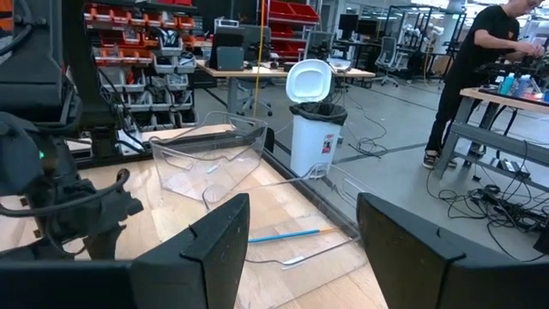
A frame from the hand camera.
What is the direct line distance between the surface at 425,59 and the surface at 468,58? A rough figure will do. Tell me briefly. The distance is about 13 feet.
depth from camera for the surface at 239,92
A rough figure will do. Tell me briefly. It's roughly 11 feet from the lens.
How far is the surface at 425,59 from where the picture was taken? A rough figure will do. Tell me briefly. The surface at 425,59 sits about 19 feet away.
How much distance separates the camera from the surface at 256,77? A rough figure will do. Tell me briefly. Looks like 8 feet.
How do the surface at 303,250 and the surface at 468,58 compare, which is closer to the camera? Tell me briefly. That's the surface at 303,250.
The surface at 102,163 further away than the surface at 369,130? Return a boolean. false
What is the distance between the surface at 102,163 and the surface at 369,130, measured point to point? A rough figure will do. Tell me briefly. ~11 feet
